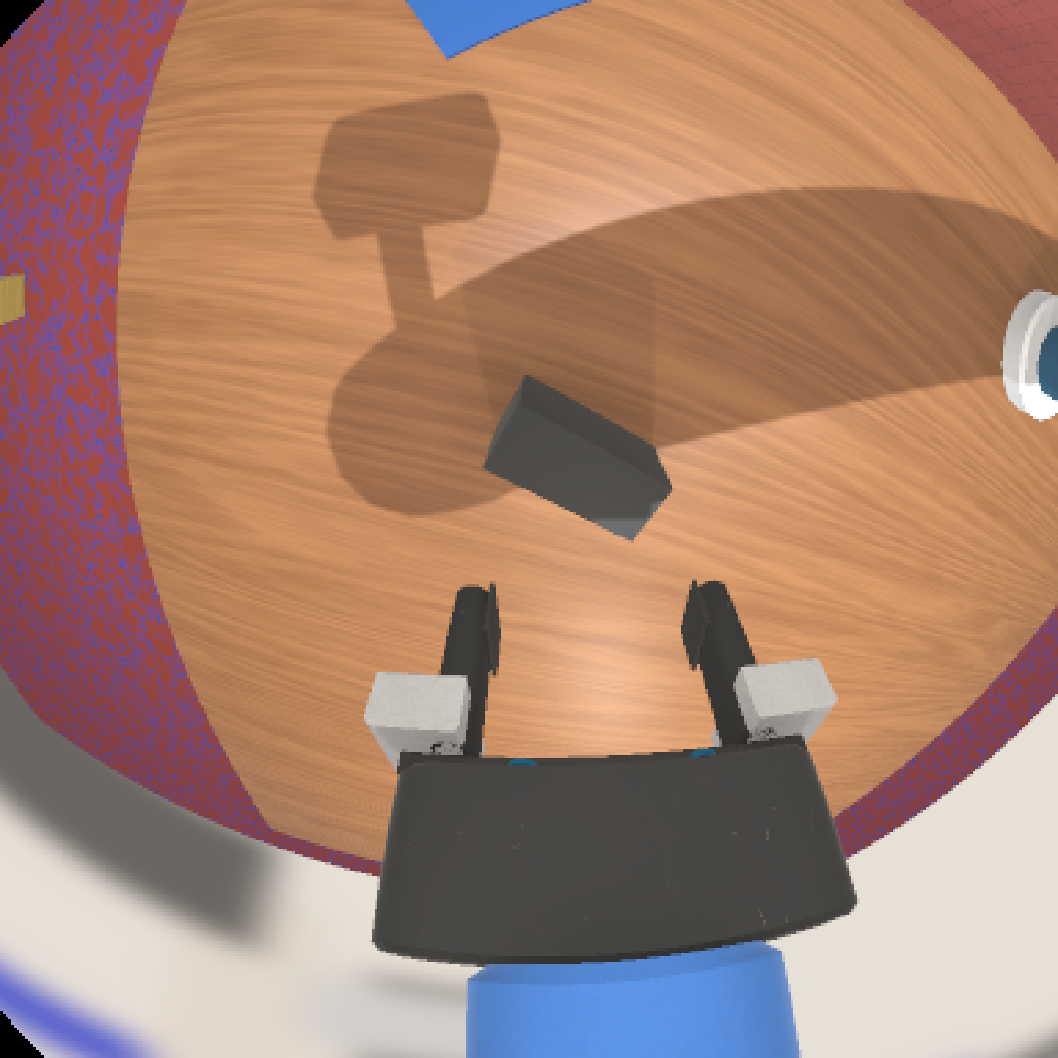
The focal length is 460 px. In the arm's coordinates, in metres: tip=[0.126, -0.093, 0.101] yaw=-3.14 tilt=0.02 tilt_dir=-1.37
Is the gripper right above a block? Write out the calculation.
Block: at (577, 458)
Spot straight below the gripper: (581, 482)
Error right in the image ≈ -0.002 m
Error up in the image ≈ 0.010 m
Image right, in the arm's axes = (cos(yaw), sin(yaw)) = (cos(-3.14), sin(-3.14)) = (-1.000, -0.002)
Image up, in the arm's axes = (-sin(yaw), cos(yaw)) = (0.002, -1.000)
Move = error right × image right + error up × image up = -0.002 × (-1.000, -0.002) + 0.010 × (0.002, -1.000) = (0.002, -0.010) m
Target = tip + move = (0.126, -0.093) + (0.002, -0.010) = (0.128, -0.103) m
Distance to move = √(0.002² + (-0.010)²) = 0.010 m
Lined up (within 0.02 m)? 0.010 < 0.02, so yes
